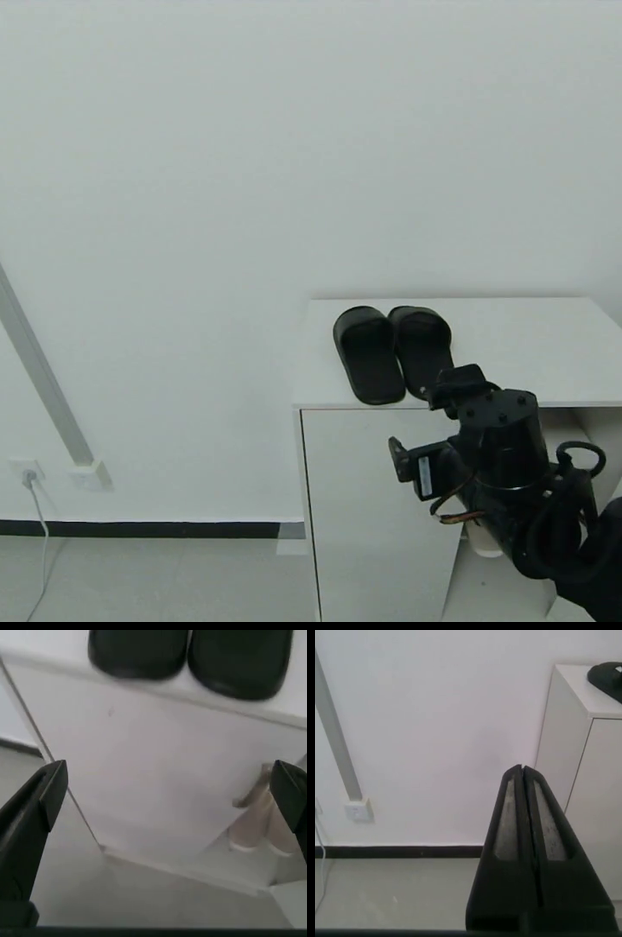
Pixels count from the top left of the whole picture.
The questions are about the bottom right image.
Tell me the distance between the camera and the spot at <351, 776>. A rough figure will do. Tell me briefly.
About 890mm from the camera.
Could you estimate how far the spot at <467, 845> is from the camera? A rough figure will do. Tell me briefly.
Maybe 1100mm.
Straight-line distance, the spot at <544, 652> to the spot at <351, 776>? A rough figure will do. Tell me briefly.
~658mm
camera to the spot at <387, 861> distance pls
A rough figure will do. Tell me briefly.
Maybe 1126mm.
